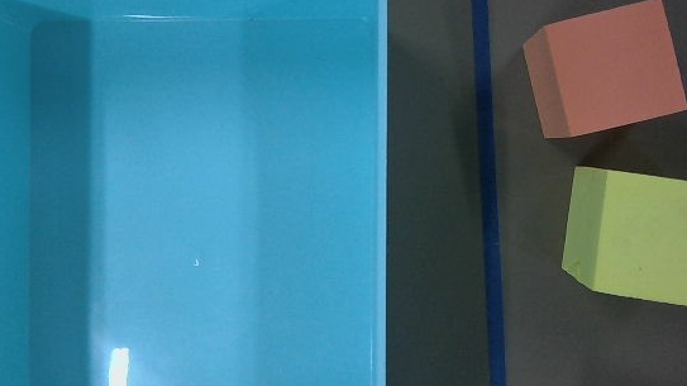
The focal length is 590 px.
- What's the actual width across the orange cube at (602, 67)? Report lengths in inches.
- Approx. 3.0 inches.
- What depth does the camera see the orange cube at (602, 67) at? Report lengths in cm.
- Approx. 30.7 centimeters.
